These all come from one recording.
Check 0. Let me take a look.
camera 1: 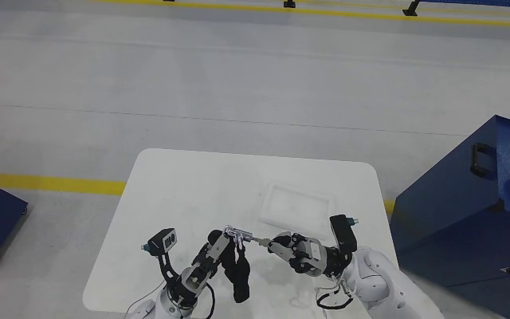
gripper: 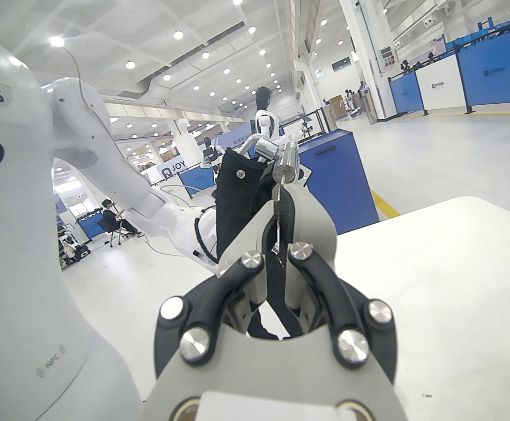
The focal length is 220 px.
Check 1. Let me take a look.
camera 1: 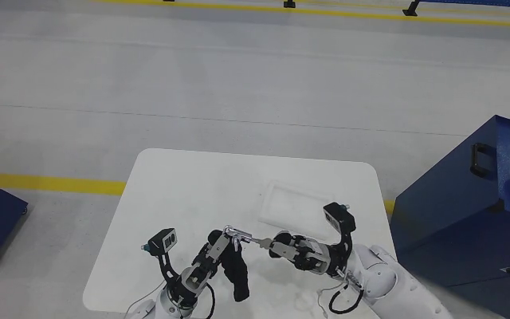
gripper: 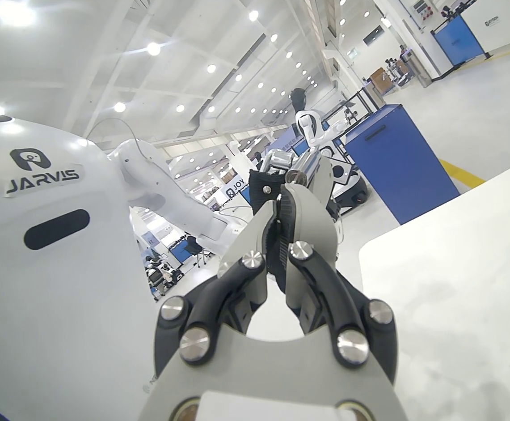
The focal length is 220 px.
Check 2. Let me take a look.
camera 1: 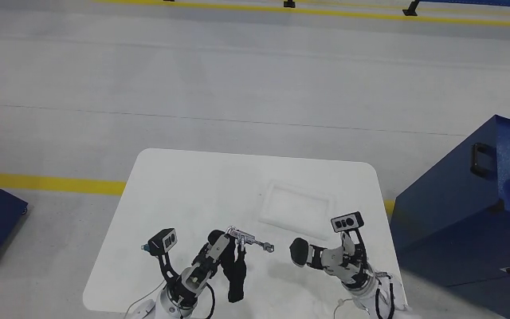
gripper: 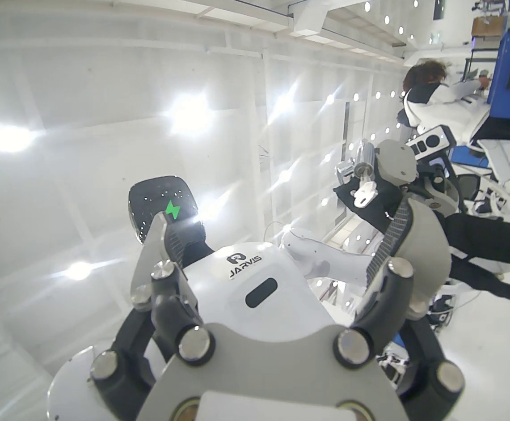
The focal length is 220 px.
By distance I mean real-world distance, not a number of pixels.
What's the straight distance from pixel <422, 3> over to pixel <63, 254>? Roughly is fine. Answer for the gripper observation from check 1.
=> 4.8 m
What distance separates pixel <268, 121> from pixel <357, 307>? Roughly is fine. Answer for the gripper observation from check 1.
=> 6.6 m
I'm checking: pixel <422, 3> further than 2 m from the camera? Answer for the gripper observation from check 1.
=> yes
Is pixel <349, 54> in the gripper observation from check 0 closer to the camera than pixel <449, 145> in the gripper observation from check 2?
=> no
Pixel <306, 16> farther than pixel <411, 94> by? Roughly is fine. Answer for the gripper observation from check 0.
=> 1.1 m
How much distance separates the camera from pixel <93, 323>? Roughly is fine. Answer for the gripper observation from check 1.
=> 0.3 m
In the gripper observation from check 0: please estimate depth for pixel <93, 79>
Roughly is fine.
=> 4.2 m
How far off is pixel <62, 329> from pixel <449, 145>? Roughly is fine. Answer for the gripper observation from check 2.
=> 5.4 m
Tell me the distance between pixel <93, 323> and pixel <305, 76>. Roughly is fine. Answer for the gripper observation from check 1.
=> 6.9 m
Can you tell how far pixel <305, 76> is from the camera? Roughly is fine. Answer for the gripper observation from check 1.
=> 5.7 m
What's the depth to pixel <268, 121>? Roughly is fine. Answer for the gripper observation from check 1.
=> 6.1 m
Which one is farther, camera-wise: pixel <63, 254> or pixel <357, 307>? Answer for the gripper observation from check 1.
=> pixel <63, 254>
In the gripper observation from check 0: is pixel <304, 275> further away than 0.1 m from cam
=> no
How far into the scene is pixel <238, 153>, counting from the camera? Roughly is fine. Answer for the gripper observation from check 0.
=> 0.2 m
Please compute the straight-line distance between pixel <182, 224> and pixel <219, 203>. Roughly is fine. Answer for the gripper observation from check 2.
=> 3.9 m
